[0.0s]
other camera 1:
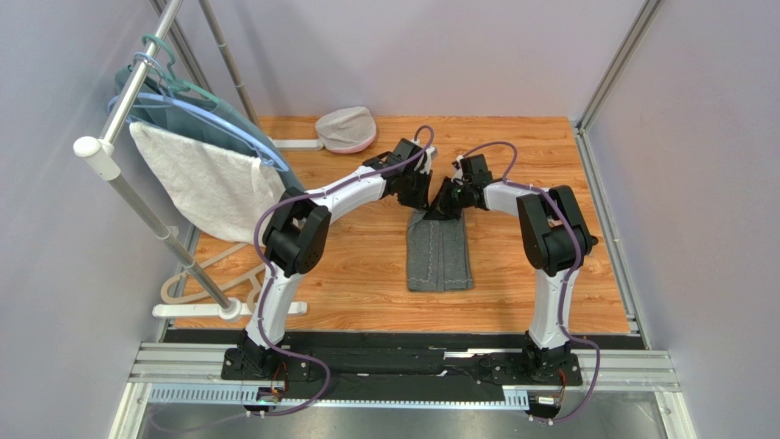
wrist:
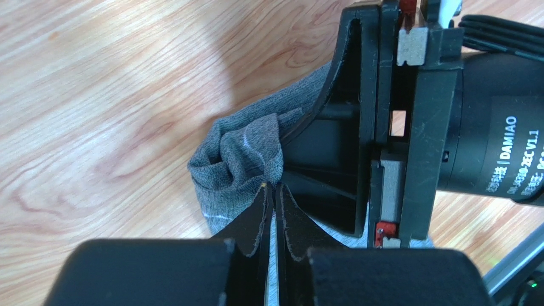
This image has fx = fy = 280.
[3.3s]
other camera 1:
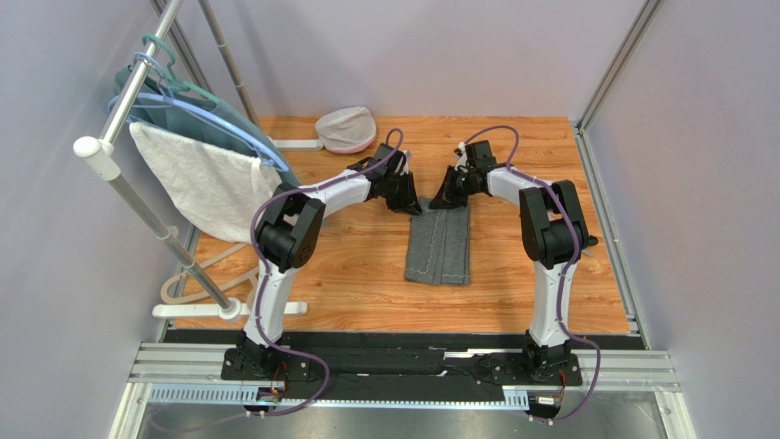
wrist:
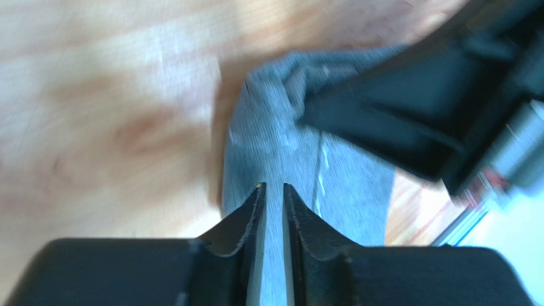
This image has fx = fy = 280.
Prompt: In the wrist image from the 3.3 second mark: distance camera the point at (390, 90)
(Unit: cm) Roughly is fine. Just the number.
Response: 13

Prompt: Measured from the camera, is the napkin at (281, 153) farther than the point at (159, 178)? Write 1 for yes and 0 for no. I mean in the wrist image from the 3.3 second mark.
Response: 1

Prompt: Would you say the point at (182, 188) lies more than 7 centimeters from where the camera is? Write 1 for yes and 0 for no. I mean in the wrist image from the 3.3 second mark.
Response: 1

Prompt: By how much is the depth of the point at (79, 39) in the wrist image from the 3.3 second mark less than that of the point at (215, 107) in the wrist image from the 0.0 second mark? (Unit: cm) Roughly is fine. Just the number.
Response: 7

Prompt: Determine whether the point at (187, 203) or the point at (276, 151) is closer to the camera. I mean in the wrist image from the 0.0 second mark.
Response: point at (276, 151)

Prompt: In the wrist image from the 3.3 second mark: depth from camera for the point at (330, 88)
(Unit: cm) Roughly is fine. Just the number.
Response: 15

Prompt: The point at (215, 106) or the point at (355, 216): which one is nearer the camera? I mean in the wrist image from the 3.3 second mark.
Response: point at (215, 106)

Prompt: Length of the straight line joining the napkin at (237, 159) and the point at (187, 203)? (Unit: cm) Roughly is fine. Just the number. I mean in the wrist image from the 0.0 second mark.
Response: 5

